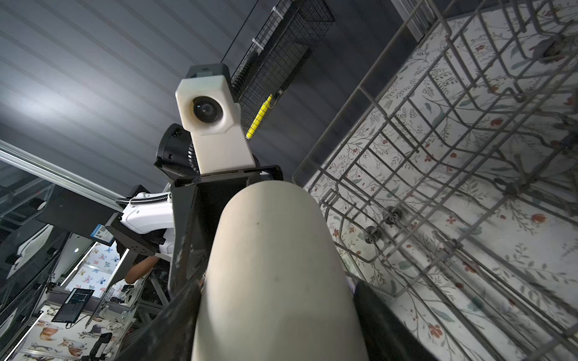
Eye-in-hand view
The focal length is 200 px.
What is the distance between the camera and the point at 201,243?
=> 16.1 cm
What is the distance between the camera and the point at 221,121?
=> 15.1 cm
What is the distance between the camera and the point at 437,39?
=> 54.4 cm
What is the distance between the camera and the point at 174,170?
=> 24.7 cm
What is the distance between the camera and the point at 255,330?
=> 6.7 cm
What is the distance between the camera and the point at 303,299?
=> 7.3 cm
